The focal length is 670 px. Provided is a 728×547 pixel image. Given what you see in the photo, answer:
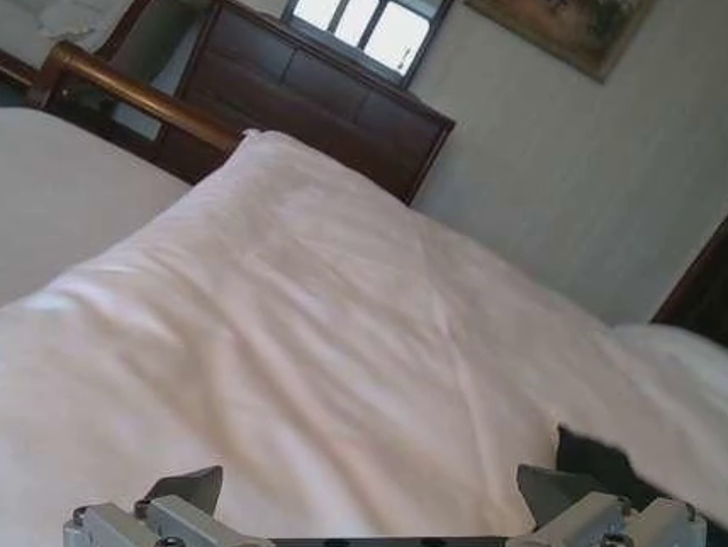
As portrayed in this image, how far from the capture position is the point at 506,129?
3.475m

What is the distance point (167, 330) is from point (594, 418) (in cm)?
48.7

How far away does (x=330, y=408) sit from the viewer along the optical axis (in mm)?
410

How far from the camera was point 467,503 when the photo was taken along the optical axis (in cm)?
37.6

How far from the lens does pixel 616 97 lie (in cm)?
345.0

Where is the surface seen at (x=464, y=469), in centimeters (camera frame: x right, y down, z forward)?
(6.3, 12.4, 41.7)

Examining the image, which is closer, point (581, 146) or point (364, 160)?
point (364, 160)

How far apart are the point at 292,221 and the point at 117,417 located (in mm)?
588

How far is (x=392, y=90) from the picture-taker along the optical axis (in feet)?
9.679

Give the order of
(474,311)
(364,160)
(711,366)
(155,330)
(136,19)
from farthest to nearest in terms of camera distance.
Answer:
(364,160)
(136,19)
(711,366)
(474,311)
(155,330)

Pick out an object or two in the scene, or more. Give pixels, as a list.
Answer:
- shirt [633,483]

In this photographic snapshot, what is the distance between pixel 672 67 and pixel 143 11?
2.495 m

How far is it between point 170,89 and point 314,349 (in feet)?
10.154

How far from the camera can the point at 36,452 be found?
245 millimetres

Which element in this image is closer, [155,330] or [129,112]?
[155,330]

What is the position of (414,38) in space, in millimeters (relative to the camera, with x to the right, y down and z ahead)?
(242, -1125, 3327)

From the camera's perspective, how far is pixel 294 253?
706mm

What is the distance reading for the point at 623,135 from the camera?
3501 millimetres
